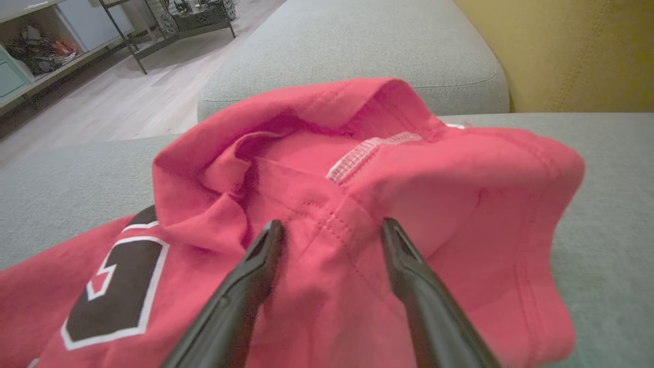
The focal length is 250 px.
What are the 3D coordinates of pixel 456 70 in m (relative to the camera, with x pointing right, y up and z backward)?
(0.190, 0.170, -0.375)

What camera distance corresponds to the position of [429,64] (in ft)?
1.27

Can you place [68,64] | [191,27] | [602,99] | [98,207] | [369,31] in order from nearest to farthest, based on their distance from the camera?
1. [98,207]
2. [602,99]
3. [369,31]
4. [68,64]
5. [191,27]

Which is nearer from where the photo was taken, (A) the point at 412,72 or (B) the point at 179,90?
(A) the point at 412,72

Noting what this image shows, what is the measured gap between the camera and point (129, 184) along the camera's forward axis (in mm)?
242

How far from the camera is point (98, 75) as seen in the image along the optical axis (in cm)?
176.3

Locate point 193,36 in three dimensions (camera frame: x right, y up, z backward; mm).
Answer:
(-1045, 1153, -1921)

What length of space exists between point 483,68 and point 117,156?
0.51 m

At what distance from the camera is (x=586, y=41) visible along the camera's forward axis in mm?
260

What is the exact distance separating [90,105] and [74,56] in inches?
24.98

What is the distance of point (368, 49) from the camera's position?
440mm

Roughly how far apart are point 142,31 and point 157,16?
198 mm

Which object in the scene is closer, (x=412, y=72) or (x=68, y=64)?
(x=412, y=72)

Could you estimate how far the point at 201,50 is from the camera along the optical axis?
172.8 cm

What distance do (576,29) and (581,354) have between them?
0.34m

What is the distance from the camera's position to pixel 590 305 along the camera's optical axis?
11.9 cm

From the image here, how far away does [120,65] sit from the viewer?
1815mm

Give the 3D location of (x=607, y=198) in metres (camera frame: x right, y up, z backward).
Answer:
(0.184, -0.009, -0.160)

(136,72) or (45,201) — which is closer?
(45,201)

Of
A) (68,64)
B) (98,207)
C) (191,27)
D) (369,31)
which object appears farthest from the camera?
(191,27)

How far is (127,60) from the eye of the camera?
1.90 m

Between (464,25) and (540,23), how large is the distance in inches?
8.40

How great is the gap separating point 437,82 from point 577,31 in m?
0.16
